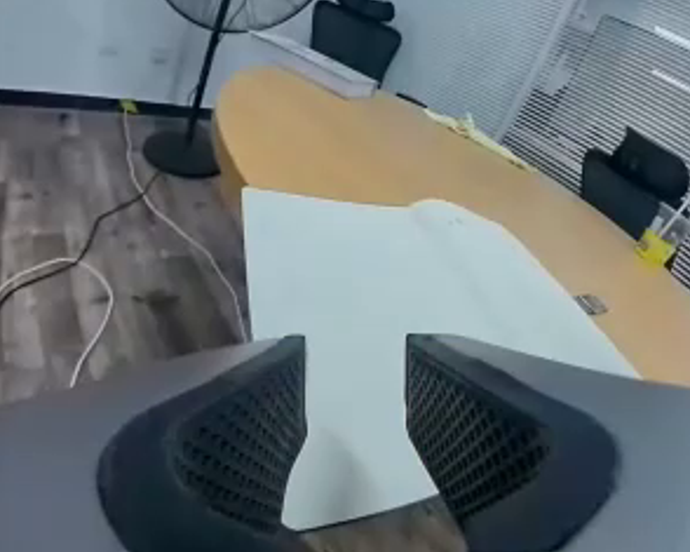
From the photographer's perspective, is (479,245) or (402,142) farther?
(402,142)

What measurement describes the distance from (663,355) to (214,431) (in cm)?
43.6

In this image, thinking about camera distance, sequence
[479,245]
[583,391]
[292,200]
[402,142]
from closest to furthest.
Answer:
[583,391], [292,200], [479,245], [402,142]

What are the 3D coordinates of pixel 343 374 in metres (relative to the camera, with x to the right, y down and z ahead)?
(-0.001, 0.046, 0.170)

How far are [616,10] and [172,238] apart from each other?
1.963m

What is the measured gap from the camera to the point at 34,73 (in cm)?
116.6

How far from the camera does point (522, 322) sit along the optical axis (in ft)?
0.804

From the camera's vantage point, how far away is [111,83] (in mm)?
1414

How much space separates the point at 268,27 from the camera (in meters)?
1.173

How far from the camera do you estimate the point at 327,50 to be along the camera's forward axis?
4.933ft

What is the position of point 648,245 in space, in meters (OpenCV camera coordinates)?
(0.646, -0.022, 0.628)

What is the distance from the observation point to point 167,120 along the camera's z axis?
5.557 ft

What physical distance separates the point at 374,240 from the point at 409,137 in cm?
39.4

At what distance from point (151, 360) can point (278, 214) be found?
80.4 centimetres

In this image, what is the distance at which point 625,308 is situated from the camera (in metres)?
0.372

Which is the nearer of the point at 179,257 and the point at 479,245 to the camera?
the point at 479,245

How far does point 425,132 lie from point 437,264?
1.623 feet

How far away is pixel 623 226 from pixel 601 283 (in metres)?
0.820

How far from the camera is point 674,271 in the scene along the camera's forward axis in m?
1.115

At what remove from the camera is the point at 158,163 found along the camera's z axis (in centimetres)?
137.1

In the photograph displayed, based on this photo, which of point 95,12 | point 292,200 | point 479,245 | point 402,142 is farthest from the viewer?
point 95,12

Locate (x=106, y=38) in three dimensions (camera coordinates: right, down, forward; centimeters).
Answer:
(-117.5, -104.2, 124.3)

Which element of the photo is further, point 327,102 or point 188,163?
point 188,163
